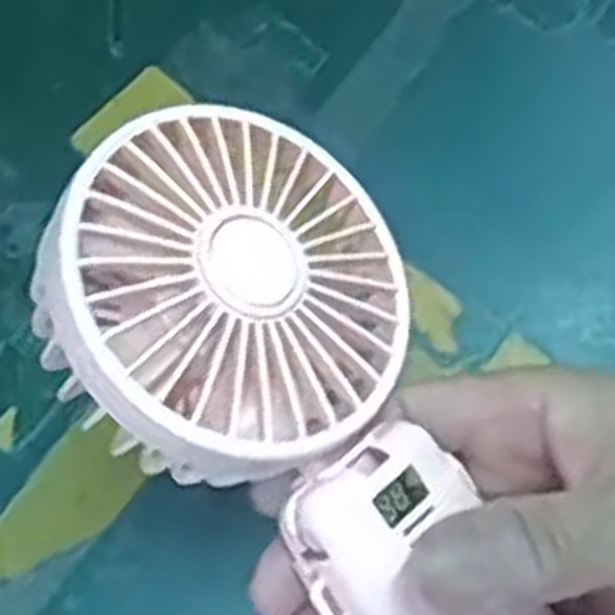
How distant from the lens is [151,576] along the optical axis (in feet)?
1.216

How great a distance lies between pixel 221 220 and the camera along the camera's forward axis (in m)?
0.268

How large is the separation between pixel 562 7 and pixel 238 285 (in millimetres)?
243

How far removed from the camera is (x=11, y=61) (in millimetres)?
441

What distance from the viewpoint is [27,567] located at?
1.217 ft

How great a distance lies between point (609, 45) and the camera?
44.2 centimetres

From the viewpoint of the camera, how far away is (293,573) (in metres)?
0.278

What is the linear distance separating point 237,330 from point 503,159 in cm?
18.8

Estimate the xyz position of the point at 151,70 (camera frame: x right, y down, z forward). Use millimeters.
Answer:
(-59, -89, 435)

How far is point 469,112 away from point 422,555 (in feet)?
0.694

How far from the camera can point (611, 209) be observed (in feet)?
1.365

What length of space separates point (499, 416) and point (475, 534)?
1.50 inches

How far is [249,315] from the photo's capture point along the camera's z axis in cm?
26.3

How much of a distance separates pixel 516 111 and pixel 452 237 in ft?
0.182

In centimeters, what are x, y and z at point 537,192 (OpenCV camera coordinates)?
(8.0, -4.1, 41.7)

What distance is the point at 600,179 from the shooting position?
0.420m

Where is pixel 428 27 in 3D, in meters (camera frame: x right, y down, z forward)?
(0.046, -0.106, 0.443)

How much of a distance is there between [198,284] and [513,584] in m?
0.091
